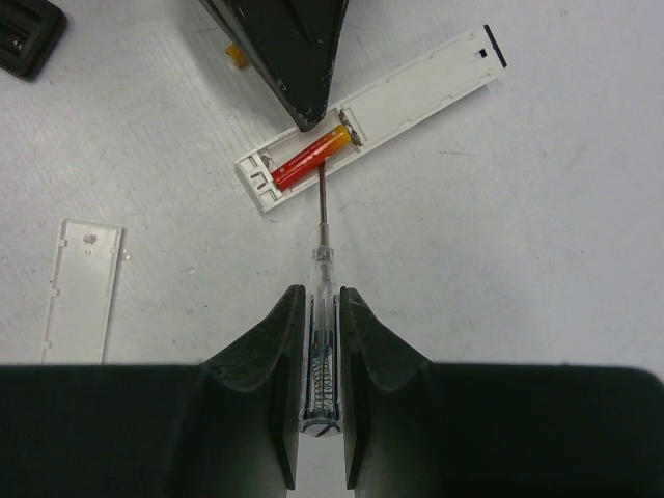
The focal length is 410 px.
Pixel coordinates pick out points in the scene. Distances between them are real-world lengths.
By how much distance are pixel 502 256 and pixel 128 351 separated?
0.216 metres

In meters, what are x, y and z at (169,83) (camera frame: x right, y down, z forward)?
(-0.081, -0.083, 0.205)

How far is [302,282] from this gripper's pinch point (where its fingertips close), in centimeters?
7.5

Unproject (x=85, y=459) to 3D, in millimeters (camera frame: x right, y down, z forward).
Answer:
(-18, 15, 30)

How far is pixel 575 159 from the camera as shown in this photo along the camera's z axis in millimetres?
250

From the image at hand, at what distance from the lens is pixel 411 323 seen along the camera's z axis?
0.777 ft

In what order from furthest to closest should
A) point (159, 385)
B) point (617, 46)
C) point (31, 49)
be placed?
1. point (617, 46)
2. point (31, 49)
3. point (159, 385)

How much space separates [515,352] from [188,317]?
0.194m

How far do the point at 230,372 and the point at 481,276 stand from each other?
202mm

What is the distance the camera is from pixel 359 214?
22.7 cm

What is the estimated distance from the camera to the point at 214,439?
39mm

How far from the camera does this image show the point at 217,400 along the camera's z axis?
40mm

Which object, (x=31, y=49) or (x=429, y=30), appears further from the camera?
(x=429, y=30)

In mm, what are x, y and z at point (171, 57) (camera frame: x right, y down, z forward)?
(-80, -96, 204)

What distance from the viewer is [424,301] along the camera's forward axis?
0.237m

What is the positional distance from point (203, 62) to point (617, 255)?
0.274m

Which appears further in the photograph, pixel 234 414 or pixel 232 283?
pixel 232 283

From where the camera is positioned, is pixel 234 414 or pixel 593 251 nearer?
pixel 234 414

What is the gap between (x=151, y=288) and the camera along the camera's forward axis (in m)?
0.209

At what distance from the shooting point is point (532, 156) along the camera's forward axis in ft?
0.803

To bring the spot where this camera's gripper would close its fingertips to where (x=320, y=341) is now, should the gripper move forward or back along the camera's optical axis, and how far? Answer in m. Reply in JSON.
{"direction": "back", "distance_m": 0.024}

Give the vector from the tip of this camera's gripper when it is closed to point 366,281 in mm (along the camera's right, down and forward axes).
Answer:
(24, 0, 81)

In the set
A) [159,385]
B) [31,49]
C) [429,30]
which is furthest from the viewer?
[429,30]

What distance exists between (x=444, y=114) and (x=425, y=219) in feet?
0.200

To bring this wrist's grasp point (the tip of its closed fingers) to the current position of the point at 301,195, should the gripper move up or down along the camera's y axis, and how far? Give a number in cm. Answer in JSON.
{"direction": "up", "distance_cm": 4.7}

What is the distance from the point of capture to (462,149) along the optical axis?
0.775 ft

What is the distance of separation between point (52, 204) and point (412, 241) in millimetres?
188
